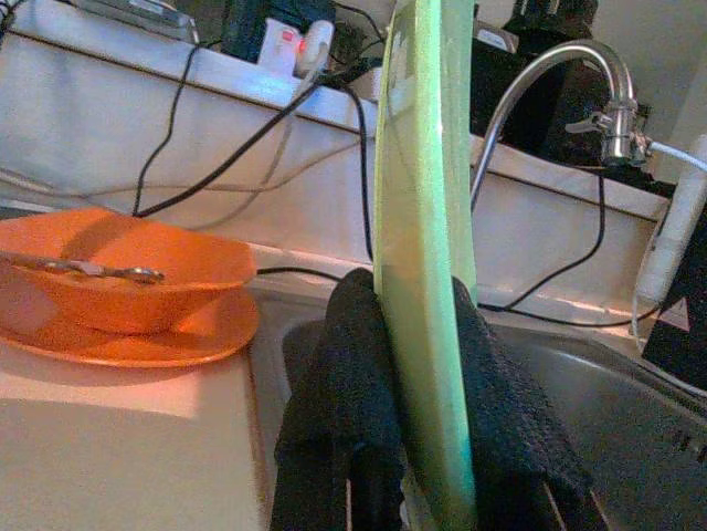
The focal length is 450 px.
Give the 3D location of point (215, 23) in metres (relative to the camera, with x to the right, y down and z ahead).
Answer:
(-0.172, -0.288, 0.525)

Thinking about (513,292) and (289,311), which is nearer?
(289,311)

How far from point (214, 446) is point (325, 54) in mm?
417

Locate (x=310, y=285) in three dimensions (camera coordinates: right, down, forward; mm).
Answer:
(-62, 24, 563)

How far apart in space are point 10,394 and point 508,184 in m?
0.593

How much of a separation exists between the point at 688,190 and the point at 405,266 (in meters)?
0.716

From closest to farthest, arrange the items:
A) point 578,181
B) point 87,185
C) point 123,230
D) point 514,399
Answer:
1. point 514,399
2. point 123,230
3. point 87,185
4. point 578,181

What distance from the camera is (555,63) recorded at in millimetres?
479

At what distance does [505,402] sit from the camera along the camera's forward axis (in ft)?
0.198

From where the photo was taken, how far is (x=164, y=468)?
225 millimetres

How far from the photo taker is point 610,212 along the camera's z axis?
70.0 centimetres

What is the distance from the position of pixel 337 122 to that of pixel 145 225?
241mm

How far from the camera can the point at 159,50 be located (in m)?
0.442

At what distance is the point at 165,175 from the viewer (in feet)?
1.632

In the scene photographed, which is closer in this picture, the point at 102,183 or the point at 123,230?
the point at 123,230

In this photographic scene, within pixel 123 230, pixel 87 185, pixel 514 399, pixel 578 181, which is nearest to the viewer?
pixel 514 399

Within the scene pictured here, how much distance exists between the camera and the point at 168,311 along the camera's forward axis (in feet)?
1.044

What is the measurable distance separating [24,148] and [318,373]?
538 millimetres

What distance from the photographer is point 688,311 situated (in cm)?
59.1

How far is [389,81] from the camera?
0.268 ft

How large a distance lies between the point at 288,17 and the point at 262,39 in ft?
0.132

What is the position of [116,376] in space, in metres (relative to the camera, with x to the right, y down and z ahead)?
(-0.158, 0.071, 0.287)

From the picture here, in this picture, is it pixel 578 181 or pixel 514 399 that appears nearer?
pixel 514 399
